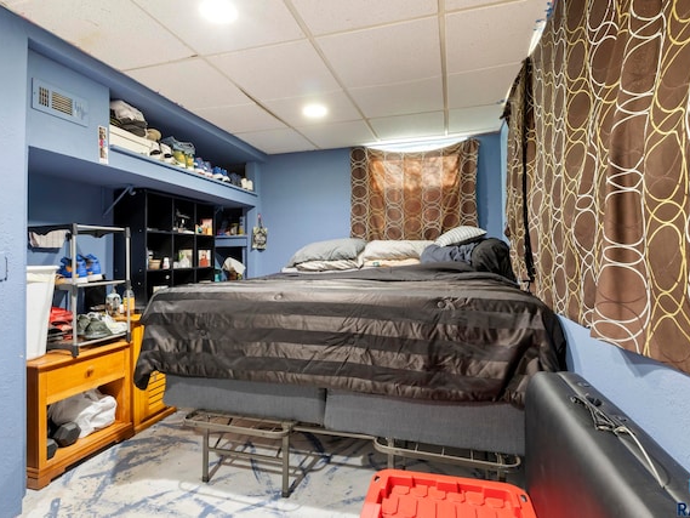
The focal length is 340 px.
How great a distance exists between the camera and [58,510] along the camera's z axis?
1450mm

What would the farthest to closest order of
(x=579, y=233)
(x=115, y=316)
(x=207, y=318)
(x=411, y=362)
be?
1. (x=115, y=316)
2. (x=207, y=318)
3. (x=411, y=362)
4. (x=579, y=233)

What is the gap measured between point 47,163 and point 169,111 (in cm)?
88

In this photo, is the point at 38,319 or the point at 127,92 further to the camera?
the point at 127,92

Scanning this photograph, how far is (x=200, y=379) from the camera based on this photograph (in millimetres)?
1653

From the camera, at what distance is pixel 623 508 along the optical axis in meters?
0.59

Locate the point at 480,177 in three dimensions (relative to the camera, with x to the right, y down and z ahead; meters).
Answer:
(1.31, -0.79, 3.36)

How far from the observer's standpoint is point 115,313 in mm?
2371

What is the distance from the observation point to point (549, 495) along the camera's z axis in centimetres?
95

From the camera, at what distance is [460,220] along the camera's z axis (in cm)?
328

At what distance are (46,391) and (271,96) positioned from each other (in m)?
2.18

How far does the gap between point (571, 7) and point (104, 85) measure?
95.9 inches

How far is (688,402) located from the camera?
665 millimetres

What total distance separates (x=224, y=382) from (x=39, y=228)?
1.55m

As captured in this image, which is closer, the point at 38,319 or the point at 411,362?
the point at 411,362

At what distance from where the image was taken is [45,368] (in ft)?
5.26

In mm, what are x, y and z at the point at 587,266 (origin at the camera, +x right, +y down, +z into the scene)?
(725, 22, 1046)

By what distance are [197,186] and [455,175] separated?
7.75ft

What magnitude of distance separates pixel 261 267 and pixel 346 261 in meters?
1.28

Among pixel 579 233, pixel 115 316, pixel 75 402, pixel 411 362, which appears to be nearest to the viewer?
pixel 579 233

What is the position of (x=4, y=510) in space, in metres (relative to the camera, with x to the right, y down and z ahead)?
(-1.45, 1.07, 1.40)

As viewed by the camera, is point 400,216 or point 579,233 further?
point 400,216

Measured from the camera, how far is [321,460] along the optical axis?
6.03ft
